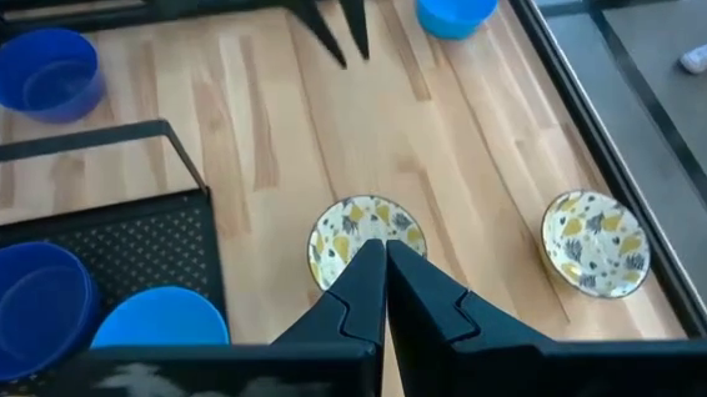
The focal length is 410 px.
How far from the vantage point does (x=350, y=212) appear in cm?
44.3

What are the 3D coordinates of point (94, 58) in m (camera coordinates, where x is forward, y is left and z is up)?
(0.492, 0.317, 0.172)

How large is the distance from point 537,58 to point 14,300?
71.3 cm

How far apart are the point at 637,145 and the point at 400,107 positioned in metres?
1.51

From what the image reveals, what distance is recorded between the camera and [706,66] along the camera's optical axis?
1.72 m

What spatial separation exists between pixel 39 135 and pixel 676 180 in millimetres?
1945

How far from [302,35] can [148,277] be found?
0.38 metres

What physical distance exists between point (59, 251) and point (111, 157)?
137mm

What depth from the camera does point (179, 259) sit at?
1.459ft

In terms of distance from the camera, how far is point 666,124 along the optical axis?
165.1 centimetres

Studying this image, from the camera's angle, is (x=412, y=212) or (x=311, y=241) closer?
(x=311, y=241)

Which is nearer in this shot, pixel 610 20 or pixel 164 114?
pixel 164 114

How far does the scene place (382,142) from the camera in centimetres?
52.1

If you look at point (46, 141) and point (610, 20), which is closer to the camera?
point (46, 141)

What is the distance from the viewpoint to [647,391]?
0.116 feet

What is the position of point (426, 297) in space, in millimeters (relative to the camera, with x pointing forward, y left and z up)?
(74, -13, -18)

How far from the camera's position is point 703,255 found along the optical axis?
144.0 centimetres

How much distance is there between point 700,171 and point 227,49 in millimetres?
1841

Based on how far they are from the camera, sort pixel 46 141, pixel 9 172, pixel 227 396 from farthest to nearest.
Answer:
pixel 9 172 → pixel 46 141 → pixel 227 396

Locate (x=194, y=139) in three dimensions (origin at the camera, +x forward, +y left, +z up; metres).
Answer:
(0.501, 0.197, 0.073)

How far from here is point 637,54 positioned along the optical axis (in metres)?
1.78

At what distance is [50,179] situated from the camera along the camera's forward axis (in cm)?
46.6

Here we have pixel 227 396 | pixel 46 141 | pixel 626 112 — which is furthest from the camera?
pixel 626 112
